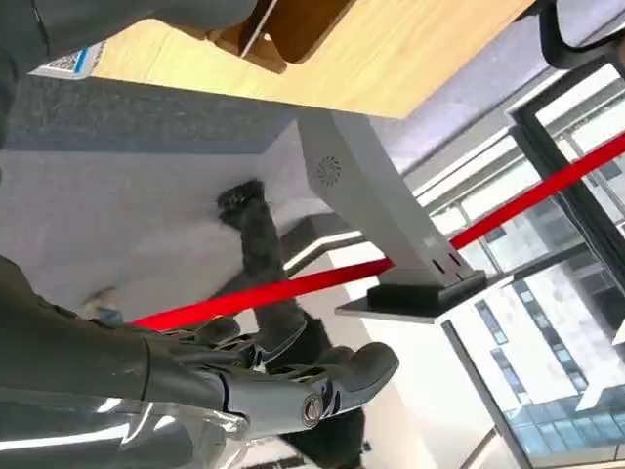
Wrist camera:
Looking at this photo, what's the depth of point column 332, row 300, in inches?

132.7 in

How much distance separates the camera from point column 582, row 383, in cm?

364.1 cm

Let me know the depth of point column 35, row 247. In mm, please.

1980 mm

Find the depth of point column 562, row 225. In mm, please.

3480 mm

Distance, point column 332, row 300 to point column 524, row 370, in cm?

193.0 cm

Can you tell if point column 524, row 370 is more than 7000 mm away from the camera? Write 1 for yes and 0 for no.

0

